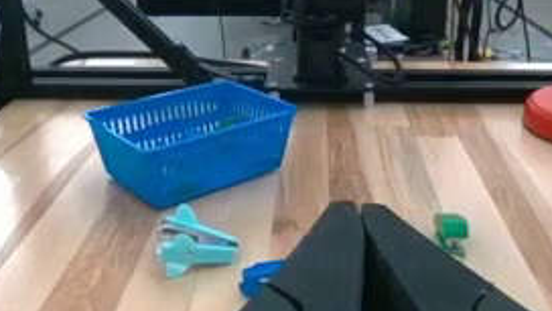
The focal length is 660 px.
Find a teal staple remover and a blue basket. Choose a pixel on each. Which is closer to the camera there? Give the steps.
Teal staple remover: pixel (195, 244), depth ≈ 43.3 cm
Blue basket: pixel (189, 141), depth ≈ 49.9 cm
Comparison: 43.3 < 49.9
Closer: teal staple remover
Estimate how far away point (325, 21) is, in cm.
74.2
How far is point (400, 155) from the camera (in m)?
0.613
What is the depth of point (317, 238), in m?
0.090
